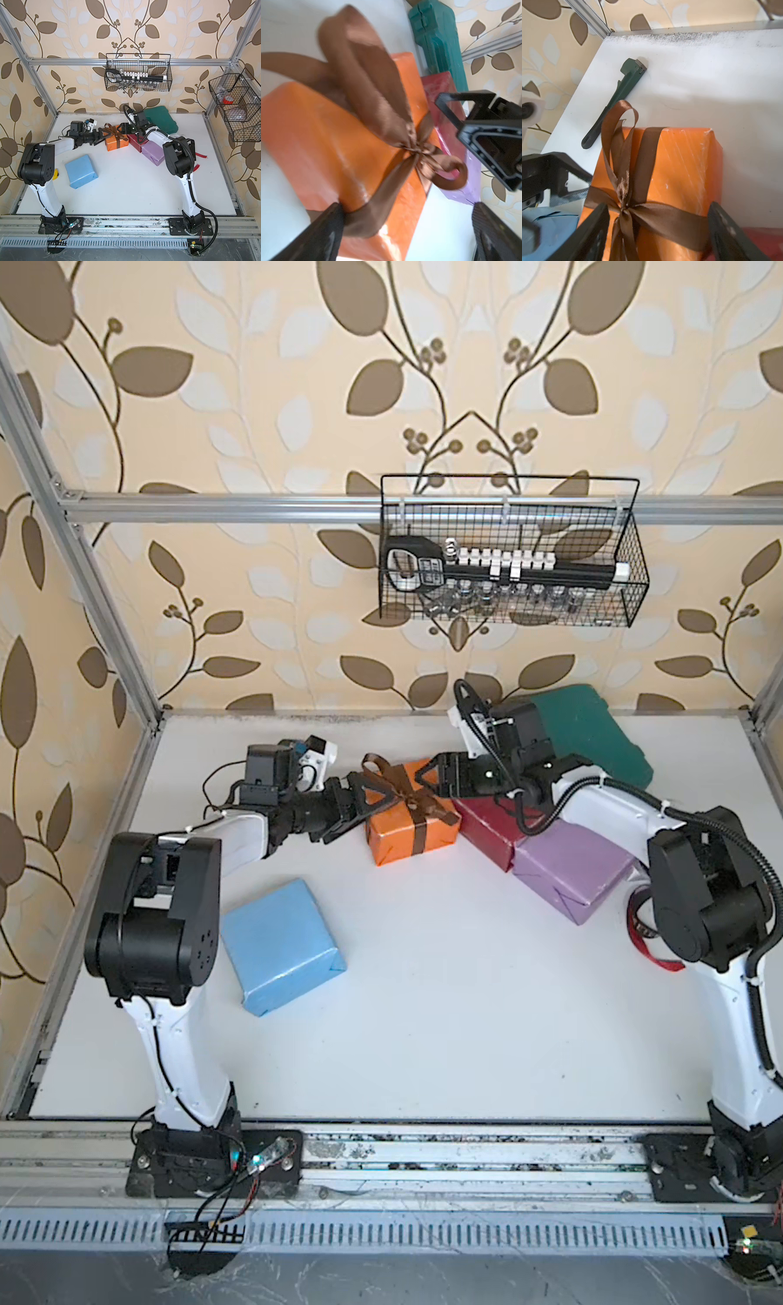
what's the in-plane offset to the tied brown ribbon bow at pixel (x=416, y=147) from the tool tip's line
0.7 centimeters to the right; 0.3 centimeters up
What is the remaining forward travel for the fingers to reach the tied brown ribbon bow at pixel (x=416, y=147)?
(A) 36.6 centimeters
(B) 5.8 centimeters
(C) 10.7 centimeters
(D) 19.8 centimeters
(B) 5.8 centimeters
